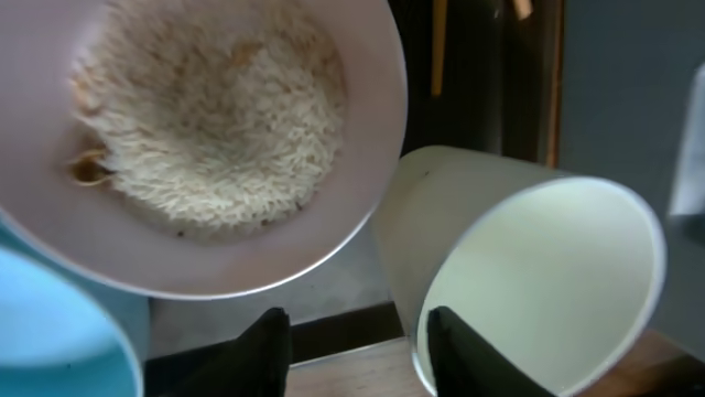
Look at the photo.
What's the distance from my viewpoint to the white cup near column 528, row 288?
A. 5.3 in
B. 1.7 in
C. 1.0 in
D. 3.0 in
A.
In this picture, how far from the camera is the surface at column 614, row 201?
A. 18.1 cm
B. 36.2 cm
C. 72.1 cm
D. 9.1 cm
D.
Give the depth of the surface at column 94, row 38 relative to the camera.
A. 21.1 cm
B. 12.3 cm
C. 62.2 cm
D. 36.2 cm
B.
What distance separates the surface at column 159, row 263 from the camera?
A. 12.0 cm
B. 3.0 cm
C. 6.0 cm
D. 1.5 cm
A.
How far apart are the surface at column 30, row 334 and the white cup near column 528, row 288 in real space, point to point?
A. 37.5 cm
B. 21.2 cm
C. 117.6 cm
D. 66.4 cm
B.
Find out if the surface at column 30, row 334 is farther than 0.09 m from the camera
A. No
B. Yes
B.
